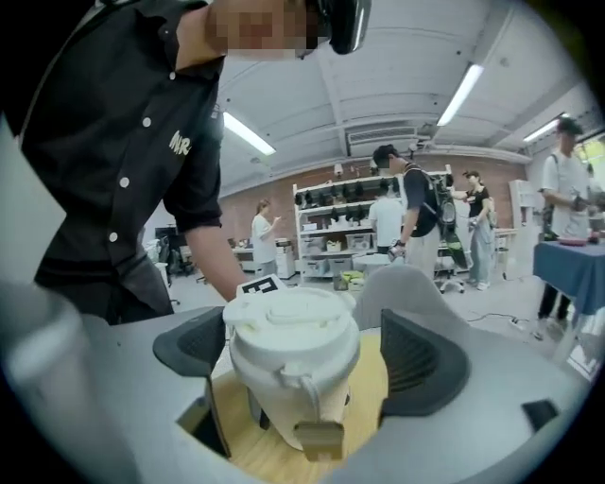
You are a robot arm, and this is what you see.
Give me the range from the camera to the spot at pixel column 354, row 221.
Roughly 258 centimeters
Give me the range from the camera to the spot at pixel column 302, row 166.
Roughly 345 centimeters
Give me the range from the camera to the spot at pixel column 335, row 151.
Roughly 313 centimeters
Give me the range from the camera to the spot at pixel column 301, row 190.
Roughly 286 centimeters
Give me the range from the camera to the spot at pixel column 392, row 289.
Roughly 54 centimeters
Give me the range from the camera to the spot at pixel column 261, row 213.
Roughly 218 centimeters
